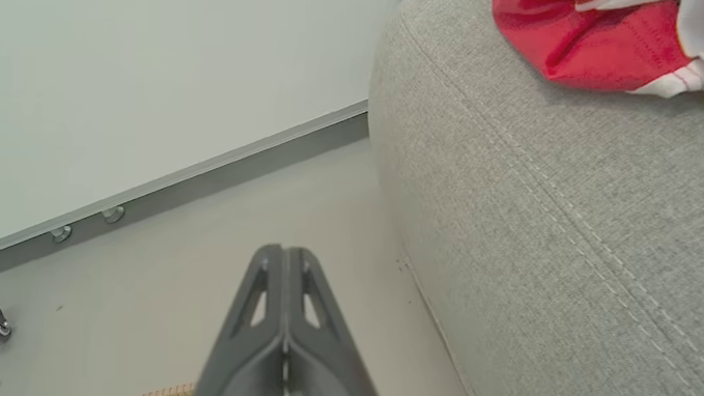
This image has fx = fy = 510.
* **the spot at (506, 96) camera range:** 283 millimeters.
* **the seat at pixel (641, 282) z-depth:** 203 millimeters.
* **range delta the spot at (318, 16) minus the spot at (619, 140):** 432 millimeters.
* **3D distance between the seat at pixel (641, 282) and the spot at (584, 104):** 88 millimeters.
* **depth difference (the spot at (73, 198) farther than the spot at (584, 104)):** 482 millimeters.
